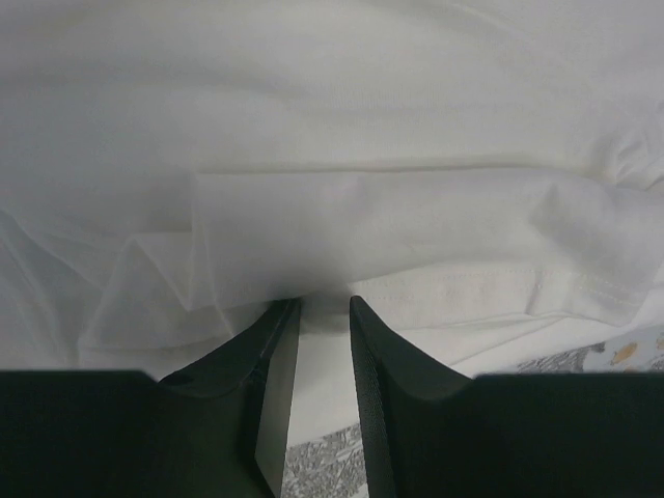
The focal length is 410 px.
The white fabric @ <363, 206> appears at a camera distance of 5.4 in.
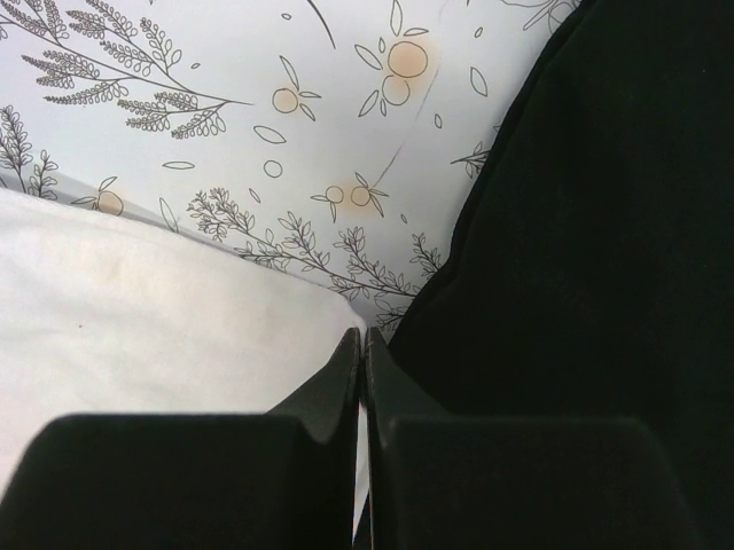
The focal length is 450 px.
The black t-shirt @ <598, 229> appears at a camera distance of 5.6 in.
